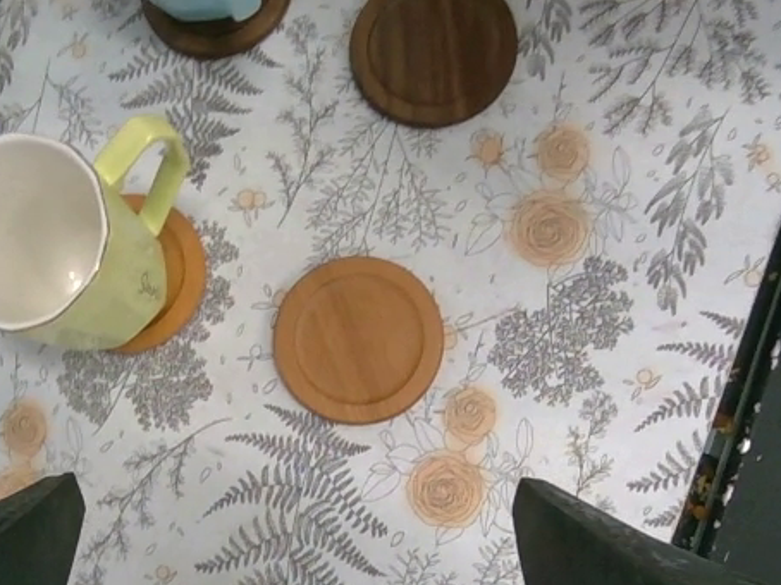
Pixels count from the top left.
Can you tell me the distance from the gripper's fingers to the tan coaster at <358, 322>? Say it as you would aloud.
Ten inches
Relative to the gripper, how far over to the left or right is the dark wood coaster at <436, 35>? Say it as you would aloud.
Right by three inches
